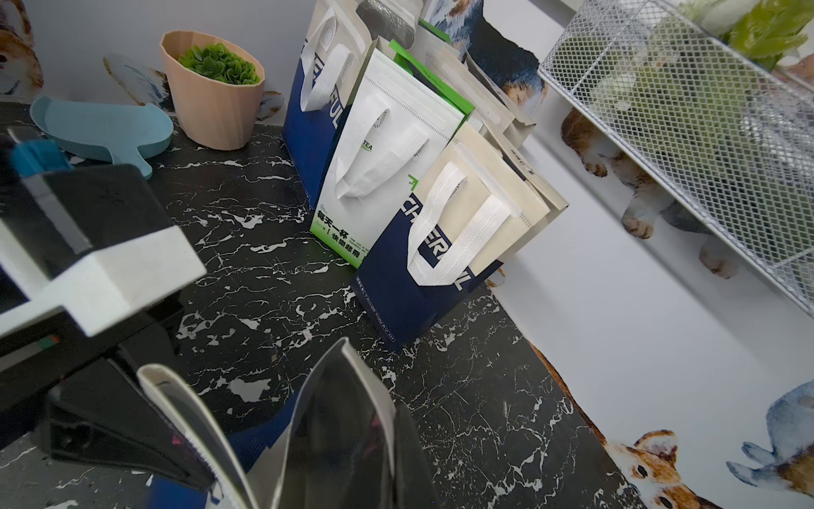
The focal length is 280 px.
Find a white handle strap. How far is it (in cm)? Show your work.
Position in the image: (400, 154)
Endpoints: (340, 197), (424, 133)
Size in pixels = √((424 - 340)² + (197 - 133)²) = 106 px
Real size ≈ 13.2 cm
Distance = focal length × real size / size in pixels = 280 × 13.2 / 106 = 34.9 cm
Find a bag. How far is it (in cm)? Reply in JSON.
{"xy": [476, 207], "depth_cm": 28.6}
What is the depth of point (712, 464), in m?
0.424
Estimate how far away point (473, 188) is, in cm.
28.5
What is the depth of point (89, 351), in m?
0.129
